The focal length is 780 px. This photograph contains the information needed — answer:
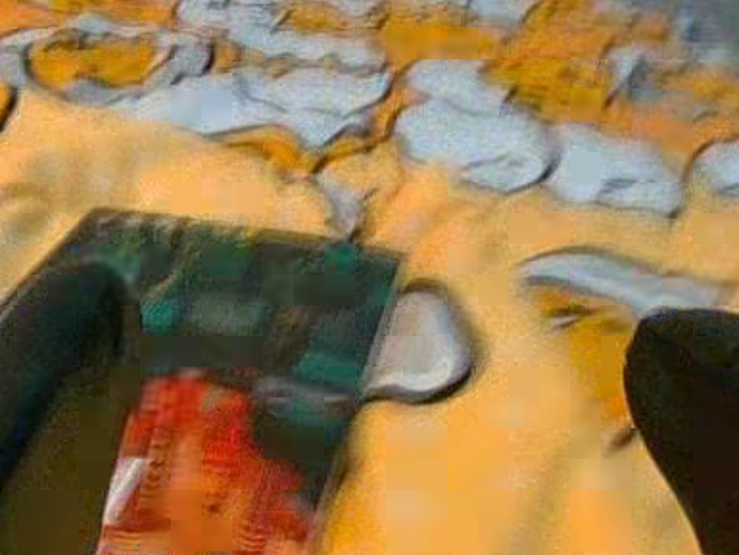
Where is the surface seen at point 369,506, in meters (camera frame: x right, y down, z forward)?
(0.000, 0.058, 0.198)

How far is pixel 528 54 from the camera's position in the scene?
0.70m

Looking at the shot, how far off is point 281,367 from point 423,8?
65.0 cm

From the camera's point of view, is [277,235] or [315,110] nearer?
[277,235]

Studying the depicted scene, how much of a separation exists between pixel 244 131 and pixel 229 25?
0.815 feet

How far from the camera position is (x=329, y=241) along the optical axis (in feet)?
1.02

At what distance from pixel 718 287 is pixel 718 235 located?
0.06 metres

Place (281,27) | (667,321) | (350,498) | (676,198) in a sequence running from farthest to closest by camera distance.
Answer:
(281,27)
(676,198)
(350,498)
(667,321)

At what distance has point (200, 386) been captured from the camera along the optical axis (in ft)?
0.79

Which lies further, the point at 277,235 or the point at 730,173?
the point at 730,173

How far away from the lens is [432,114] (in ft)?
1.78

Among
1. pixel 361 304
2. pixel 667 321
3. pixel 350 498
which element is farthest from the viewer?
pixel 361 304

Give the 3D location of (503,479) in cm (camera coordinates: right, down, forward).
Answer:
(3.4, 5.2, 20.2)

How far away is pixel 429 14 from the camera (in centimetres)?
79.5

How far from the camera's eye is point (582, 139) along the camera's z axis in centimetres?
53.4

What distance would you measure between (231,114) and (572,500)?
14.42 inches

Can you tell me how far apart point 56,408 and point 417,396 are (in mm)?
165

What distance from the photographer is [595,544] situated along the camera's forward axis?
0.630 ft

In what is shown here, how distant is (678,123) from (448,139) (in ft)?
0.63

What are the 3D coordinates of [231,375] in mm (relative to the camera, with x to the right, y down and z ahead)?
(-44, 31, 245)

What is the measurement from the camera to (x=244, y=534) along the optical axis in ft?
0.65

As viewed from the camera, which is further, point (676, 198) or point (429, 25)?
point (429, 25)

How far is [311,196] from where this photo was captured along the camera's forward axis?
0.35 m
